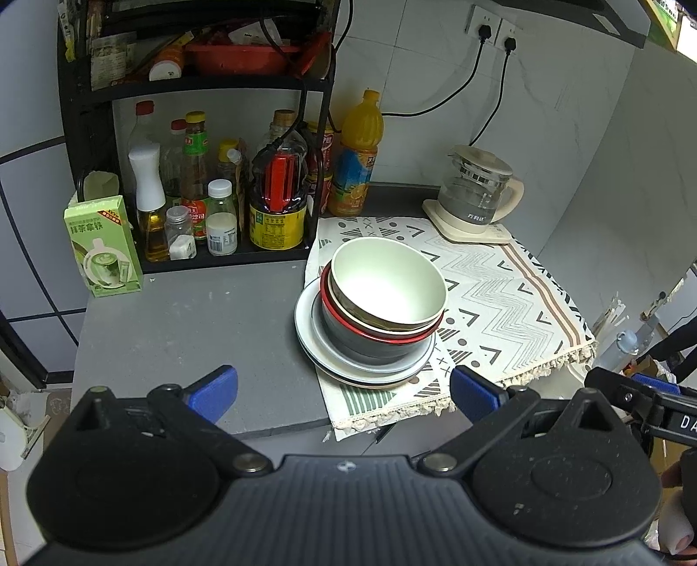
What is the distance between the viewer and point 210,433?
6.9 centimetres

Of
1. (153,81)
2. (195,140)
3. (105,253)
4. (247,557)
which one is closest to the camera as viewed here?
(247,557)

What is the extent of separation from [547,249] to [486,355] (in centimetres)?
106.4

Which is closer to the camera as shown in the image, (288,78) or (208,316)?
(288,78)

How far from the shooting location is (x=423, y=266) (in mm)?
449

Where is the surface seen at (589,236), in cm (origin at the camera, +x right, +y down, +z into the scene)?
(101.0, -22.6, 104.9)

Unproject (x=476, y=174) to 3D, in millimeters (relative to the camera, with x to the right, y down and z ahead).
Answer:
(291, -258, 645)

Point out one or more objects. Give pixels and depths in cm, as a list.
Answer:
- patterned cloth [492,296]: 62.5 cm
- black shelf rack [196,87]: 34.4 cm
- socket [492,32]: 52.5 cm
- grey tabletop [174,327]: 44.2 cm

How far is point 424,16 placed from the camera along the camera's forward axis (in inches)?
19.02

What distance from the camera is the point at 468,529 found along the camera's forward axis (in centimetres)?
4.0

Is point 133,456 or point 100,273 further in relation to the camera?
point 100,273

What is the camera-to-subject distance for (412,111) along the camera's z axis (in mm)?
661

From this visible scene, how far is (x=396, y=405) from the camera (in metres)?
0.42

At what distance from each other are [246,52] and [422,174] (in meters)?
0.58

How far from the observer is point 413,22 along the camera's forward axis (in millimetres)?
491

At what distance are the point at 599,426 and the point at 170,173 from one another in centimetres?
62.8

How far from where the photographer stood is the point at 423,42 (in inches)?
20.97

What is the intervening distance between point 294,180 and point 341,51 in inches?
11.93
